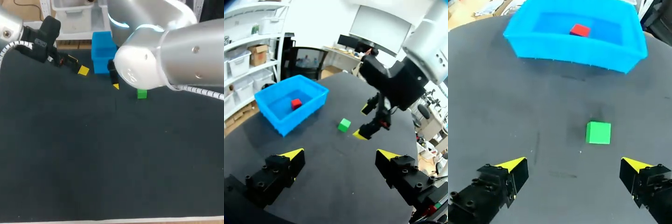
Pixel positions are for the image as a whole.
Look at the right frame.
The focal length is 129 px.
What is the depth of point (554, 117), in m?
0.194
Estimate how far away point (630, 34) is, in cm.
19.7
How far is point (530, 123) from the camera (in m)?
0.188
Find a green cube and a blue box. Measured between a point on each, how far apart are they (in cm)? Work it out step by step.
Green cube: at (599, 133), depth ≈ 16.9 cm
Blue box: at (574, 51), depth ≈ 18.3 cm
Difference across the image ≈ 12.8 cm
Depth difference = 18.3 - 16.9 = 1.4 cm
Total distance = √(difference across the image² + depth difference²) = √(12.8² + 1.4²) = 12.9 cm
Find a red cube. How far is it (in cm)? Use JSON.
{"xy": [579, 30], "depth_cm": 19.5}
